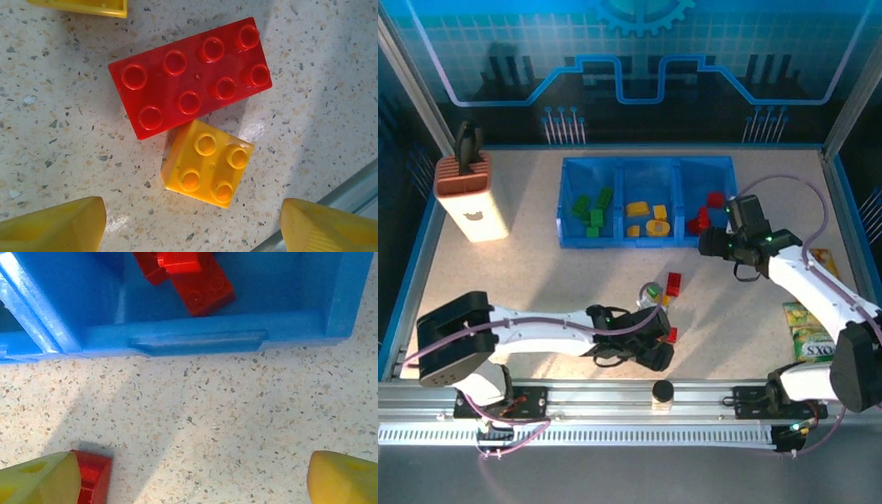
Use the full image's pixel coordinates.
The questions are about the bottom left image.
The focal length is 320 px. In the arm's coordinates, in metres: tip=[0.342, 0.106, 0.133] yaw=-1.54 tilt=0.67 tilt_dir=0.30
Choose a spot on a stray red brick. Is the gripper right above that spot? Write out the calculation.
Stray red brick: pixel (89, 498)
Where the gripper would land: (229, 435)
Offset right in the picture ≈ -0.088 m
Offset up in the picture ≈ -0.038 m
Picture right, in the arm's axes = (cos(yaw), sin(yaw)) = (cos(-1.54), sin(-1.54)) = (0.031, -1.000)
Picture up, in the arm's axes = (-sin(yaw), cos(yaw)) = (1.000, 0.031)
Move = offset right × picture right + offset up × picture up = -0.088 × (0.031, -1.000) + (-0.038) × (1.000, 0.031) = (-0.041, 0.087) m
Goal = tip + move = (0.342, 0.106) + (-0.041, 0.087) = (0.301, 0.193) m
Length of the move = √((-0.041)² + 0.087²) = 0.096 m
Lined up (within 0.02 m)? 0.096 ≥ 0.02, so no
